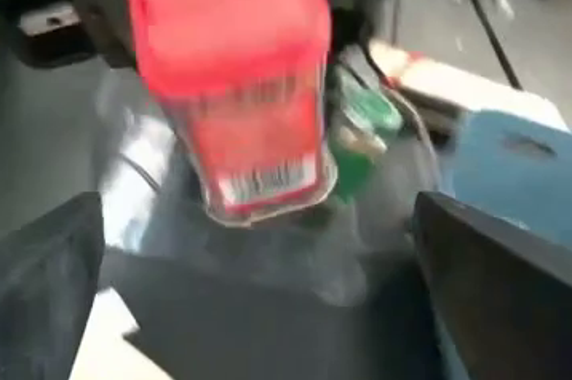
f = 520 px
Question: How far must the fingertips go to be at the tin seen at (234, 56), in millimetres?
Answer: 39 mm.

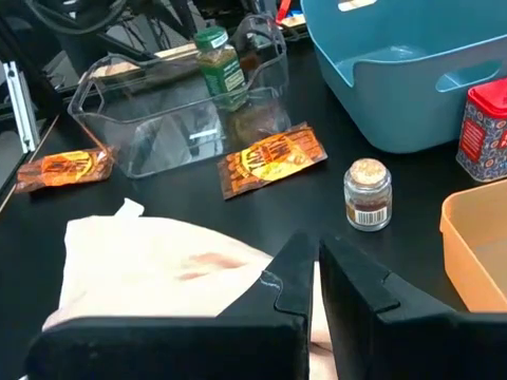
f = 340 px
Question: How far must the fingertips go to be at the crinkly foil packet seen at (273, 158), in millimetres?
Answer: 293 mm.

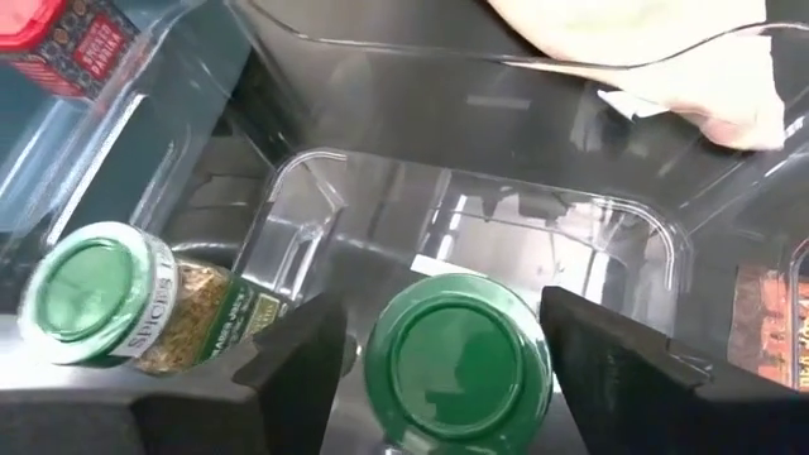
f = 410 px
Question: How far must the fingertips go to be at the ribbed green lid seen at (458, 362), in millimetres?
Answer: 18 mm.

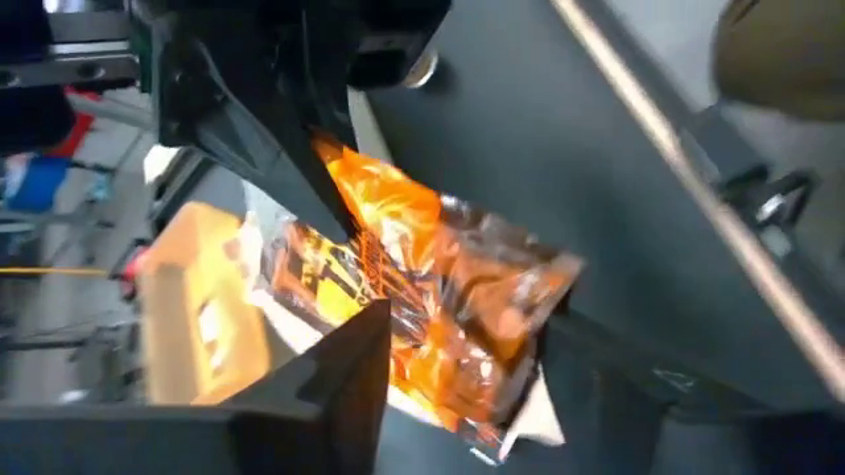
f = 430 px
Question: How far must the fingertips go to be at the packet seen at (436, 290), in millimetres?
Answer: 13 mm.

